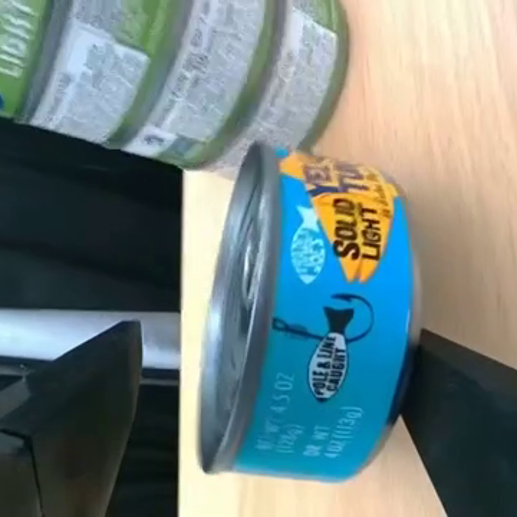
(1) need the TCP aimed at the blue tin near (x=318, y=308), camera frame up or down? Reply in plain English.
Solution: It has to go up to point at the blue tin.
(2) How far is the blue tin laterally from where the fingertips are? [centimeters] Reply in plain English.
Solution: Best guess: 0.7 cm to the right.
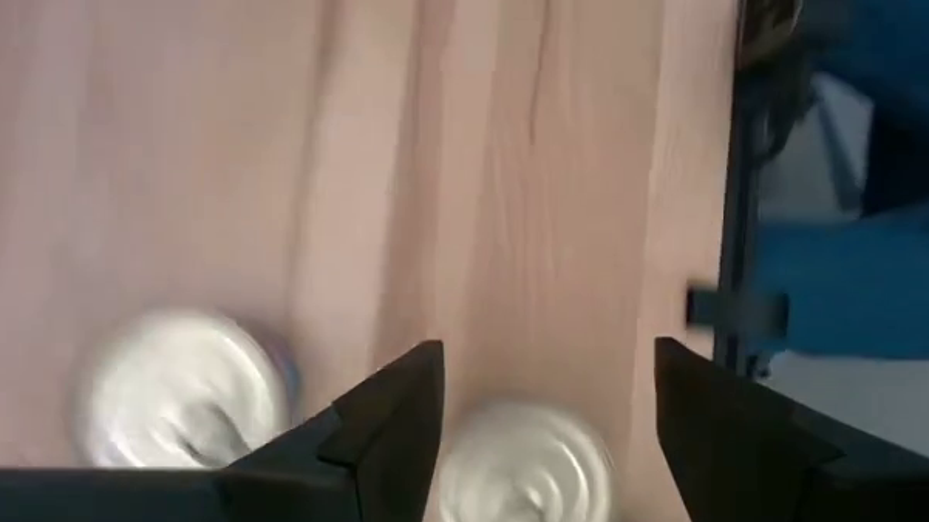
(3) need the TCP aimed at the cream-lidded tin near (x=526, y=470), camera frame up or down? Reply in plain English.
Solution: It has to go down to point at the cream-lidded tin near (x=526, y=470).
